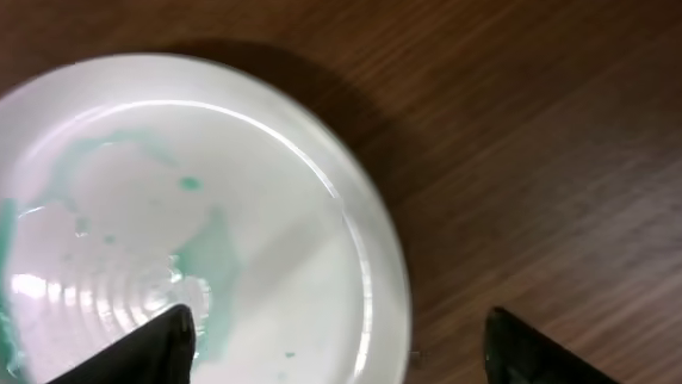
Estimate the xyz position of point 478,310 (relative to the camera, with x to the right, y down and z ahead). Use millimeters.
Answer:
(55, 47, 155)

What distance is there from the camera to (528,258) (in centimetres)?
15.2

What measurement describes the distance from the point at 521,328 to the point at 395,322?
74 mm

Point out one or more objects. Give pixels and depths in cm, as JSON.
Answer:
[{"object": "filmy plate", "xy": [188, 231], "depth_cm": 15.5}]

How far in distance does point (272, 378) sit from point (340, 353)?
0.03 m

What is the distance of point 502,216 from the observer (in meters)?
0.15

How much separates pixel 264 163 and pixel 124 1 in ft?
0.27

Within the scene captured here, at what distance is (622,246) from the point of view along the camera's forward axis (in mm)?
149

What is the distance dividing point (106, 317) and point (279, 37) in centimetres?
13.2

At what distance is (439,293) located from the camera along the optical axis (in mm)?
155

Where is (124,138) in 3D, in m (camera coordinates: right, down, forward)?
(-0.083, -0.020, 0.147)

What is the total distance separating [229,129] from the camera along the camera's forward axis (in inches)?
5.73

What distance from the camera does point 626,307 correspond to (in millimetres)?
153

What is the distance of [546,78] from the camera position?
0.470ft

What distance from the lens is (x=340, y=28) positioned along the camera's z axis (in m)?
0.14
